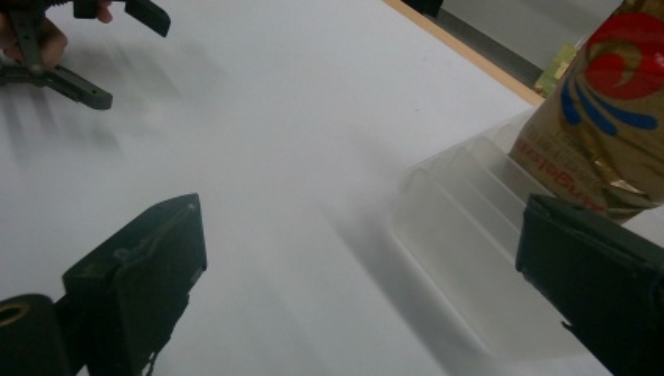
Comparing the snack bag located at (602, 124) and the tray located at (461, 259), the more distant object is the tray.
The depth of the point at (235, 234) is 25.7cm.
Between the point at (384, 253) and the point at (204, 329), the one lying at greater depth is the point at (384, 253).
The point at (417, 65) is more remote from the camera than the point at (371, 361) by 20.2cm.
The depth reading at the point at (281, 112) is 34.1cm.
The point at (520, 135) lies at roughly 22.7cm from the camera.
